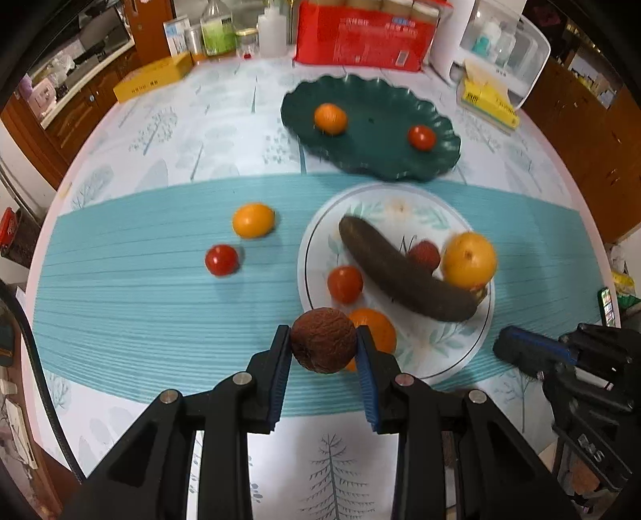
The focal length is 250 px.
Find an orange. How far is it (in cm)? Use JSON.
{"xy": [470, 260], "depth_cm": 17.6}
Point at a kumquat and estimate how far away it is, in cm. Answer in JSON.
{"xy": [253, 220], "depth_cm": 19.4}
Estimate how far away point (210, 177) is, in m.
0.240
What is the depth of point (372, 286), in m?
0.207
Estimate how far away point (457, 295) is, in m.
0.176
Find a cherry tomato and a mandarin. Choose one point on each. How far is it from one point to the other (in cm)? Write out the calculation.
Cherry tomato: pixel (221, 260), depth ≈ 18.4 cm
Mandarin: pixel (379, 328), depth ≈ 15.9 cm
Gap across the image ≈ 12.6 cm
Depth gap = 18.4 − 15.9 = 2.5 cm
Total distance = √(gap across the image² + depth gap²) = √(12.6² + 2.5²) = 12.8 cm
